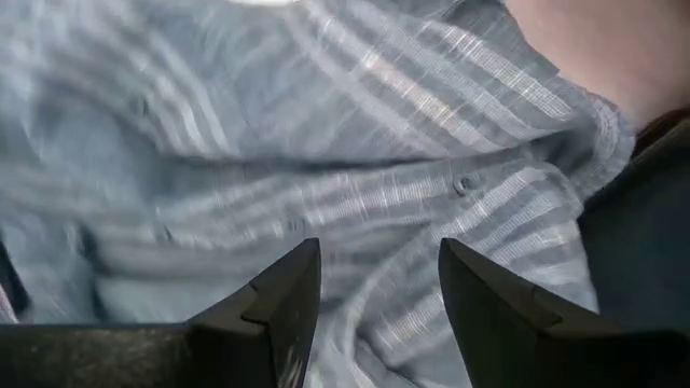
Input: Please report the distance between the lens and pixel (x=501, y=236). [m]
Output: 0.179 m
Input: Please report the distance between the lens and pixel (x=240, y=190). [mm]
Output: 222 mm
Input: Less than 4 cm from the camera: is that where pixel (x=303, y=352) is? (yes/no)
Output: no
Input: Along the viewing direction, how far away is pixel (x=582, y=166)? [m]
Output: 0.190 m
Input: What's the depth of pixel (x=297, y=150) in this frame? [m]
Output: 0.212 m
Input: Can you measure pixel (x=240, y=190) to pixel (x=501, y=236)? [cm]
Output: 15.5 cm
